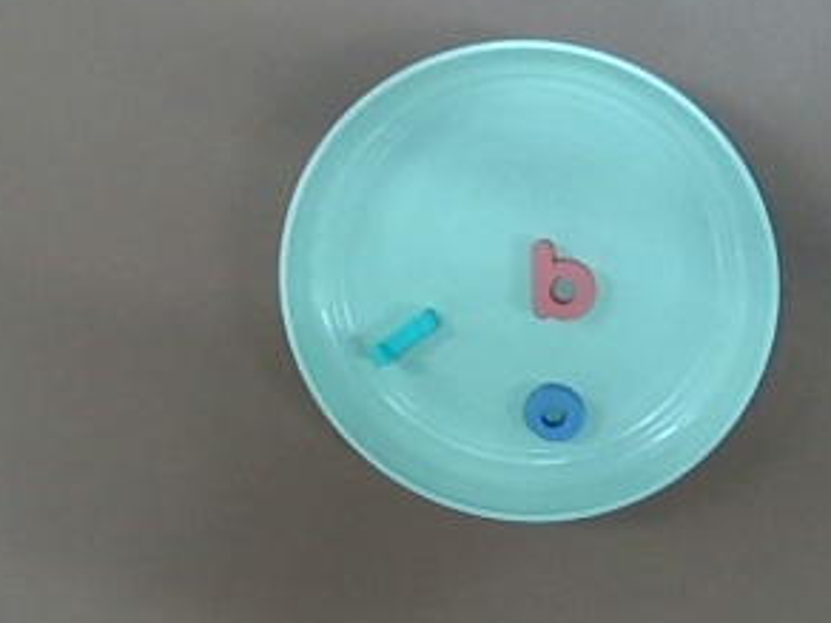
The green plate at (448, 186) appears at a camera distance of 451 mm.
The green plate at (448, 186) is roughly 197 mm across.
